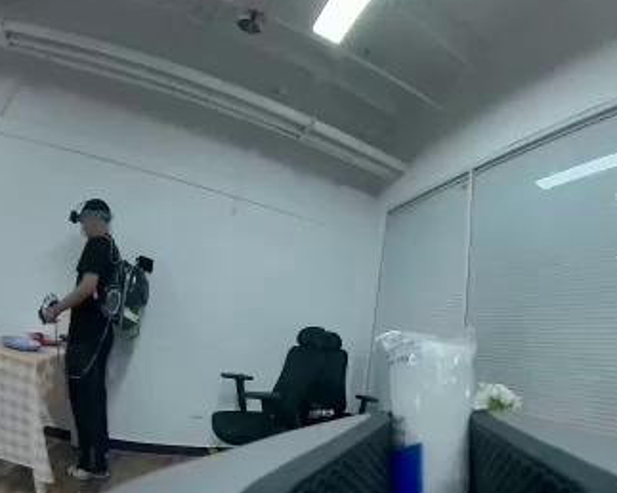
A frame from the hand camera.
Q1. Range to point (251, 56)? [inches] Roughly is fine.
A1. 105 inches

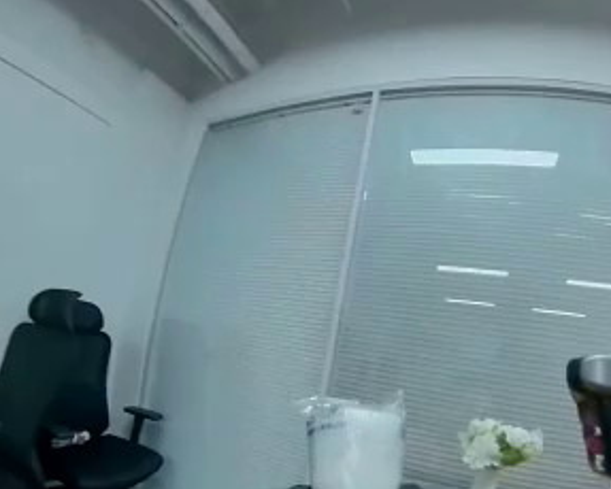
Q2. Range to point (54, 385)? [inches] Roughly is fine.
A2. 37 inches

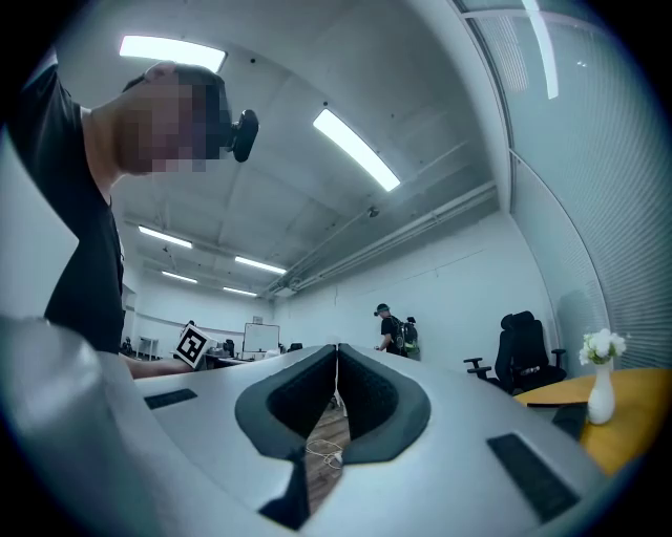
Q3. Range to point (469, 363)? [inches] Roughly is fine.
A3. 61 inches

